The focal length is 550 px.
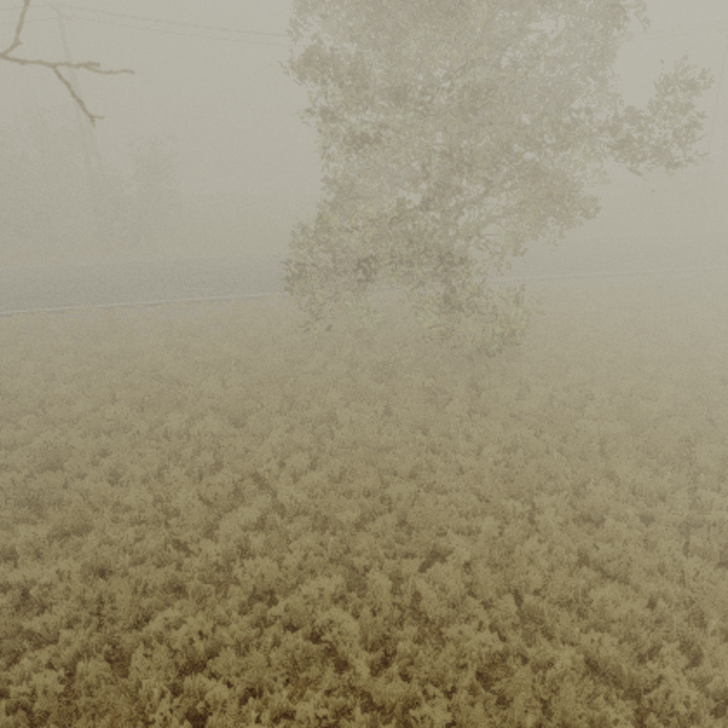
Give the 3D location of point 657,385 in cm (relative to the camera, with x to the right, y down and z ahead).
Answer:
(809, 60, 1489)

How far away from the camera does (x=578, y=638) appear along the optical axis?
308 inches

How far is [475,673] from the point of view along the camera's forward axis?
7.75 metres

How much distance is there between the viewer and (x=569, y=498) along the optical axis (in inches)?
423

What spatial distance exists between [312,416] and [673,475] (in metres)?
8.17

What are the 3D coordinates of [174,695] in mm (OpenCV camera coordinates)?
(-2554, 4499, 7662)

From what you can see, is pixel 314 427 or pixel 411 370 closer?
pixel 314 427

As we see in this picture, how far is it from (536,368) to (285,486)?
8568 millimetres

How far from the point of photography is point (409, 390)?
1471cm

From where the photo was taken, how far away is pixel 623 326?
734 inches

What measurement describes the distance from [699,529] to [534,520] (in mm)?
2967

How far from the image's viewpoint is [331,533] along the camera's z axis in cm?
1046

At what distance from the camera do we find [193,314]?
2143 centimetres

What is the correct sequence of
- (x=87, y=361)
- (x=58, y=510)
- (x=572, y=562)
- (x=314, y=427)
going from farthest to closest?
(x=87, y=361)
(x=314, y=427)
(x=58, y=510)
(x=572, y=562)

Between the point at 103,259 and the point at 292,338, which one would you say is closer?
the point at 292,338

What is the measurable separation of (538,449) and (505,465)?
824 mm

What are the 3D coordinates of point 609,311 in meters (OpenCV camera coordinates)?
(9.33, -1.99, 20.63)

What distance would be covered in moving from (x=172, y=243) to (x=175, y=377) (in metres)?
18.9

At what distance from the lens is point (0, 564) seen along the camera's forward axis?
31.5ft

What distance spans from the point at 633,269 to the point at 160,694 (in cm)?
2536

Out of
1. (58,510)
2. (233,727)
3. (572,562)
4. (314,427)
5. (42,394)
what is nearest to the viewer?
(233,727)

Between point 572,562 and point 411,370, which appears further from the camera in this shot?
point 411,370
